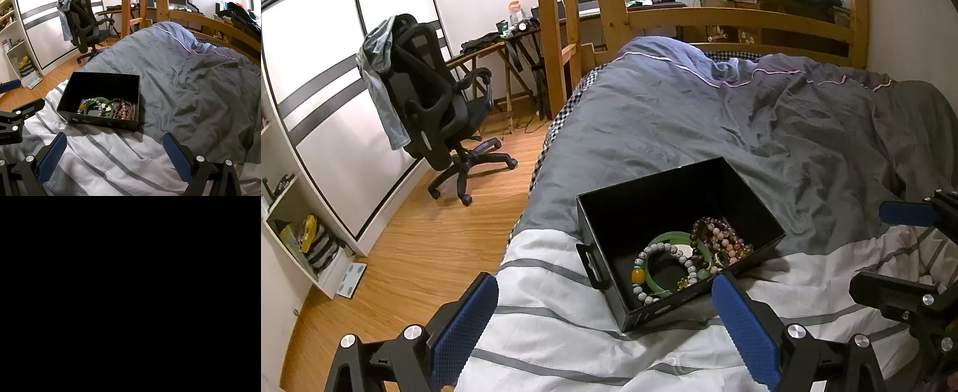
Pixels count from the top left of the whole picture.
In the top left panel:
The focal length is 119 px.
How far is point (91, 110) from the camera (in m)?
0.301
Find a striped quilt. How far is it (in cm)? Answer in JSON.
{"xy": [108, 169], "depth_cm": 18.6}
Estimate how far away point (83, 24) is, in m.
1.203
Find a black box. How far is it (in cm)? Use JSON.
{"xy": [96, 120], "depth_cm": 23.9}
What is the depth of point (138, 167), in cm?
18.1
